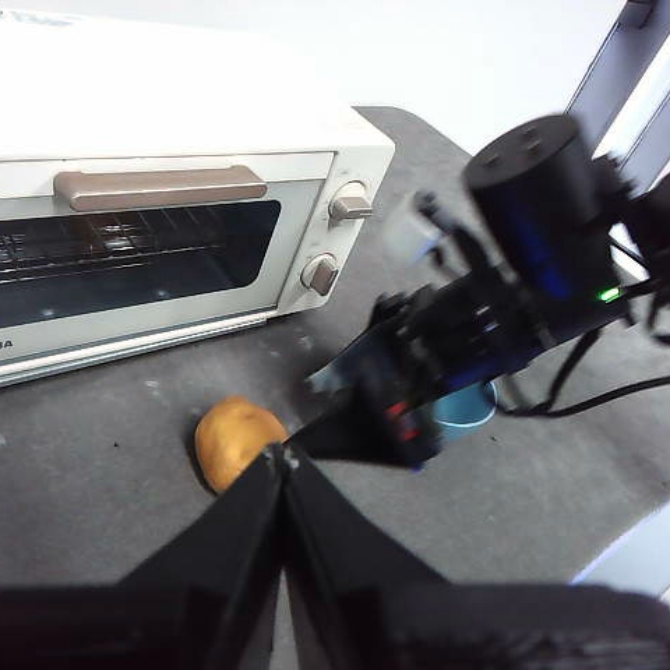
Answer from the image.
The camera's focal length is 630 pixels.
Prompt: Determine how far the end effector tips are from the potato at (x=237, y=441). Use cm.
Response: 32.3

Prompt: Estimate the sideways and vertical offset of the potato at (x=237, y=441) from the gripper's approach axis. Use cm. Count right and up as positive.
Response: (-3.1, -15.3)

